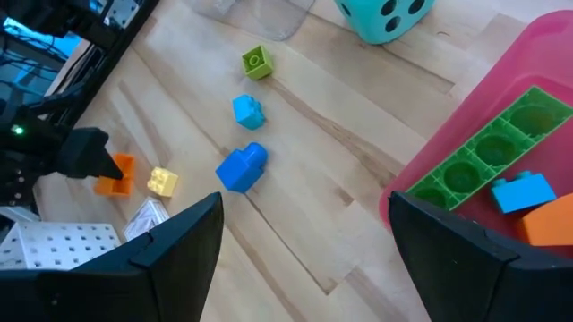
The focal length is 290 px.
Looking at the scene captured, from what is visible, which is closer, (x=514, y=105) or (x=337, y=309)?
(x=514, y=105)

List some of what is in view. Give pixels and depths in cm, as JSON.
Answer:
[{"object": "darker blue block", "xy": [242, 169], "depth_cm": 32.4}, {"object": "green-yellow block", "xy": [255, 62], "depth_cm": 37.4}, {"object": "light blue block", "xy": [248, 111], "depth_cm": 33.9}, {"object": "long green block", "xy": [488, 148], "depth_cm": 22.3}, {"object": "small blue block", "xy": [524, 190], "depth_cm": 20.2}]

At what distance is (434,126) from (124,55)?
562 millimetres

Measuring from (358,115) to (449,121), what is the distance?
0.086m

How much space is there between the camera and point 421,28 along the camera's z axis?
0.298m

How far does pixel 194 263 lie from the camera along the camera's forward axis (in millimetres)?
79

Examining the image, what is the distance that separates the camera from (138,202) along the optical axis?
0.442 metres

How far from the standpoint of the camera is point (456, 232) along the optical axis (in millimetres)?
72

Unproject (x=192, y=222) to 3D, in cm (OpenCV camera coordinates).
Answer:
(-2.5, 1.7, 7.9)

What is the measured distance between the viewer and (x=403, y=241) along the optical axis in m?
0.096

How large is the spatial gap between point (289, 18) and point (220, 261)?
0.323 meters

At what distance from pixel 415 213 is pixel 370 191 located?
0.202m

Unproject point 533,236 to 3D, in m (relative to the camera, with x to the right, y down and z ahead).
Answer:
(0.151, 0.047, 0.175)

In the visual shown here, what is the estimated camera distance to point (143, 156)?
0.460 meters

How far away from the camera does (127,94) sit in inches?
20.60

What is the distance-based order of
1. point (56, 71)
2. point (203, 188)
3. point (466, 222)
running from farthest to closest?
1. point (56, 71)
2. point (203, 188)
3. point (466, 222)

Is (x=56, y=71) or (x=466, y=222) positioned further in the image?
(x=56, y=71)

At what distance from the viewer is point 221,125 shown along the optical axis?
0.397m
